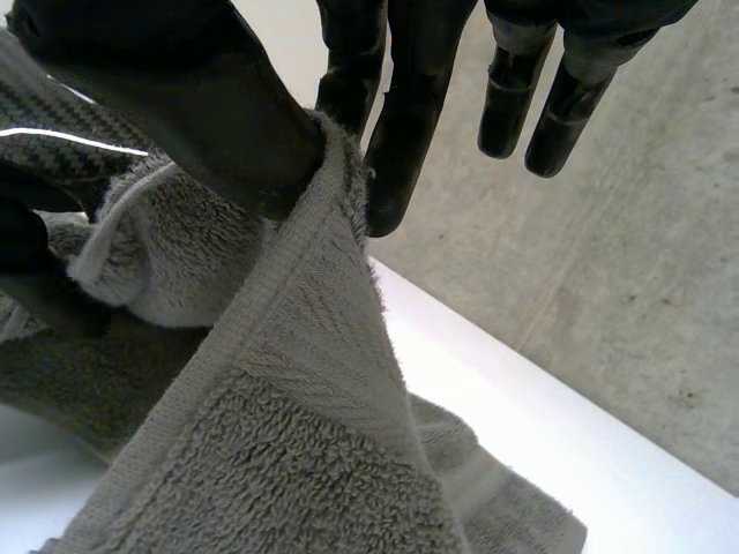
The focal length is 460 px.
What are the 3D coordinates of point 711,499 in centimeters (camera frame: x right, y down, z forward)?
(38.8, 25.4, 50.6)

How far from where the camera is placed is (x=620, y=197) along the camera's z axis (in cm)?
61.6

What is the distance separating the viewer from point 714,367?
54.6 cm

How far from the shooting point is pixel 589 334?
0.64 meters

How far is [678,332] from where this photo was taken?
570 millimetres

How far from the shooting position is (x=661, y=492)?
48.2cm

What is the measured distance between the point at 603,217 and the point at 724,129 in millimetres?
165

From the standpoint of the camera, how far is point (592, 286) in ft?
2.09

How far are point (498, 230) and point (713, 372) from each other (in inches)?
13.25

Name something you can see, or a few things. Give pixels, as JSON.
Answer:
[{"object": "grey towel", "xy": [288, 450]}]

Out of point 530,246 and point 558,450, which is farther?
point 530,246

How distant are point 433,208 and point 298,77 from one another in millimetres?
380

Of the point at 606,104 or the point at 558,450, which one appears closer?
the point at 558,450

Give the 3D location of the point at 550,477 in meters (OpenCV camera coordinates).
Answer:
(0.179, 0.198, 0.437)

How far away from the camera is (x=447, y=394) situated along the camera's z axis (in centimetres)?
50.7

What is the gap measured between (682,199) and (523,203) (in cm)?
20.7

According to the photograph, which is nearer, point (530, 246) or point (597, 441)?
point (597, 441)

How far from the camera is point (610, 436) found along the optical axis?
1.823ft
